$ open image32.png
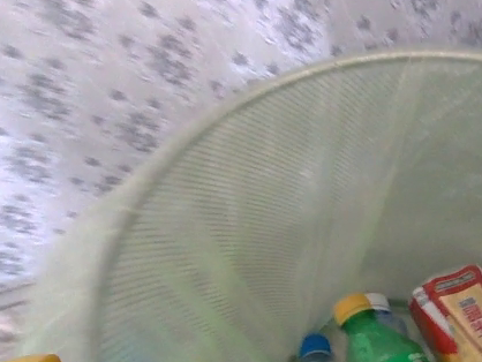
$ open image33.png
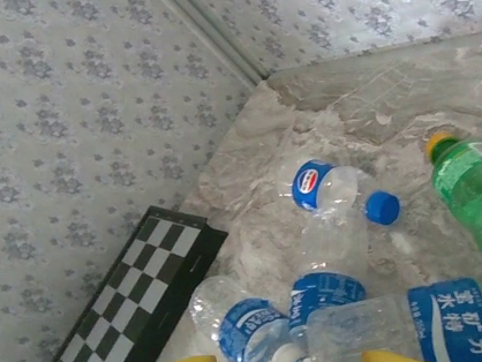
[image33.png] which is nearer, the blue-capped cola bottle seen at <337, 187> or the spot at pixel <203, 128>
blue-capped cola bottle seen at <337, 187>
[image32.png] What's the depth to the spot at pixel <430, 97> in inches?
9.8
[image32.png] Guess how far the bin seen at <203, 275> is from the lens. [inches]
10.2
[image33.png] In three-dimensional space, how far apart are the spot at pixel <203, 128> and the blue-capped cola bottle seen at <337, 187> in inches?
17.5
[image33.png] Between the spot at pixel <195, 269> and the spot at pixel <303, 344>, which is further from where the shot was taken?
spot at pixel <195, 269>
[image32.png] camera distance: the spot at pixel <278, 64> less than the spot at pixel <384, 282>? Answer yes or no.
No
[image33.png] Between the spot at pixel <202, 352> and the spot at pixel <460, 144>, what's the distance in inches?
14.0
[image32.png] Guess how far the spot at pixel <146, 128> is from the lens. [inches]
17.9
